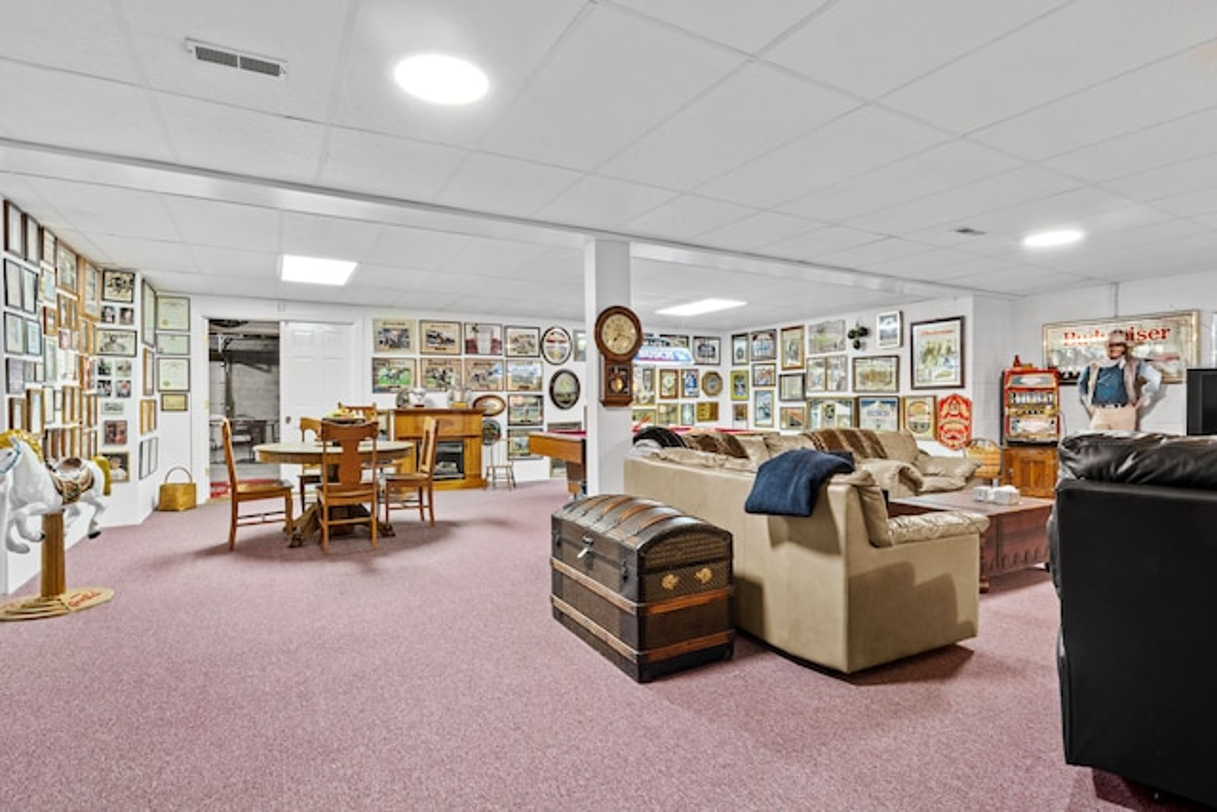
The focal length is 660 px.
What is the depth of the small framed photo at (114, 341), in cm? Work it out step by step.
Edge pixels: (97, 342), (136, 342)
Physical size: about 38.7 cm
Size in the image = 136 - 97 = 39 px
Depth = focal length * physical size / size in the image = 660 * 38.7 / 39 = 654.9 cm
